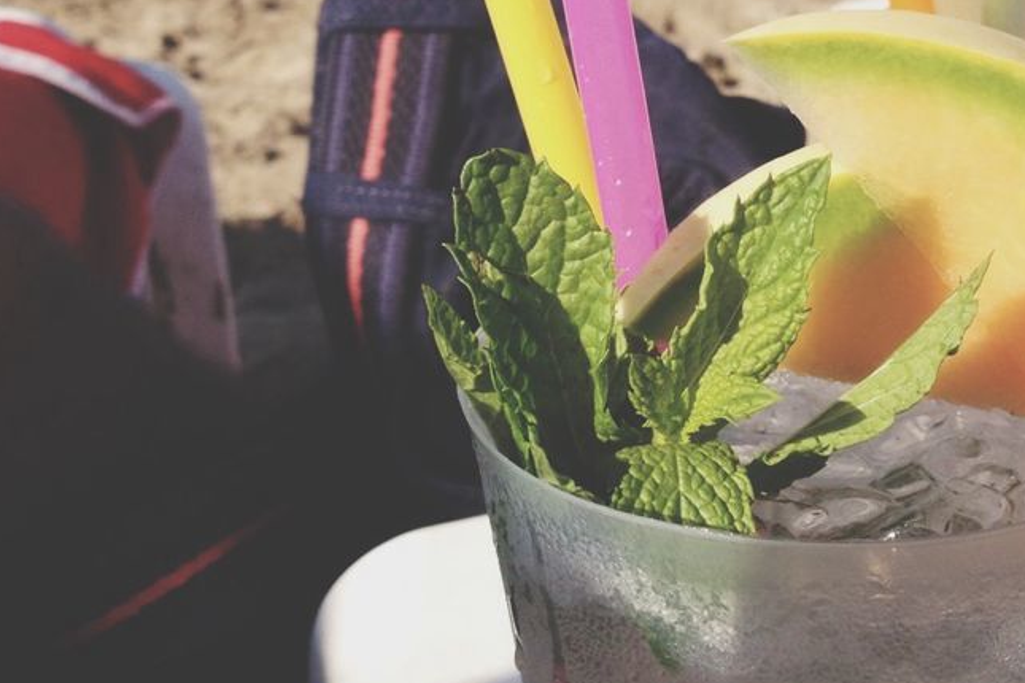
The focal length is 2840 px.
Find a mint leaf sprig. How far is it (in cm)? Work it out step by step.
Pixel: (641, 380)
Edges: (425, 294), (925, 393)
Size in pixels = √((925 - 425)² + (393 - 294)²) = 510 px
Actual size ≈ 6.5 cm
Distance = focal length × actual size / size in pixels = 2840 × 6.5 / 510 = 36.2 cm
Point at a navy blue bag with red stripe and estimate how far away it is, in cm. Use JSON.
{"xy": [421, 150], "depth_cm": 80.8}
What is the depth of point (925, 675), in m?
0.341
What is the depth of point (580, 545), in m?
0.344
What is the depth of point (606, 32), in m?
0.393
